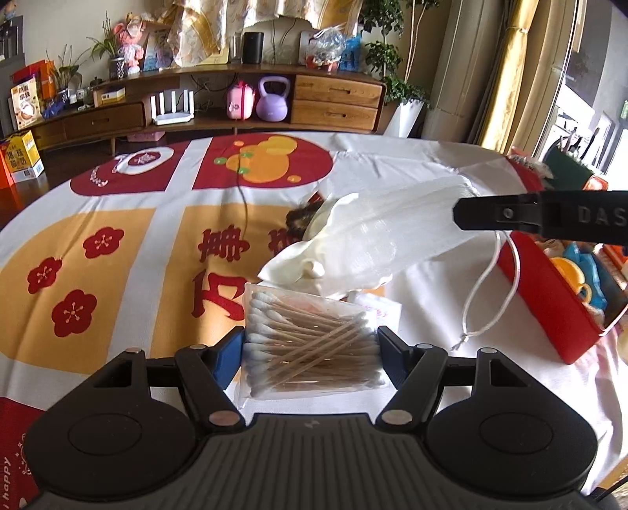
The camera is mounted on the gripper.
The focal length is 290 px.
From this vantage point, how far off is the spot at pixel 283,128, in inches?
57.2
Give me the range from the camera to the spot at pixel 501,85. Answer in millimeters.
1119
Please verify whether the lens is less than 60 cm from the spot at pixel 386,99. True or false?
false
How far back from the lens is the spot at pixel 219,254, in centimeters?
26.5
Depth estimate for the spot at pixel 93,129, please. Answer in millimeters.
1190
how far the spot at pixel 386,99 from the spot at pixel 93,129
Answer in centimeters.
165.5
